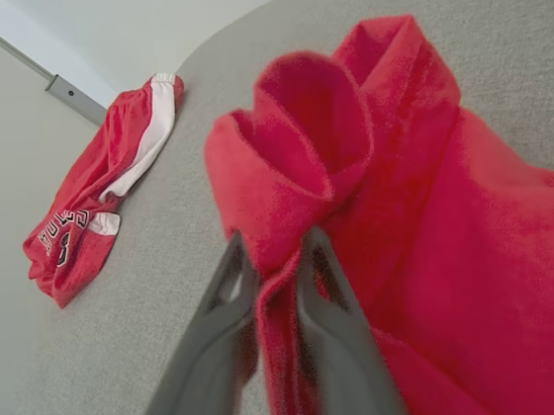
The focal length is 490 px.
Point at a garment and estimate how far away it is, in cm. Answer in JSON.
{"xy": [69, 242], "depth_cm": 38.5}
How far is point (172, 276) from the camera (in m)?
0.304
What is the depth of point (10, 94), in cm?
96.2
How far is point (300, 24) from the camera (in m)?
0.395
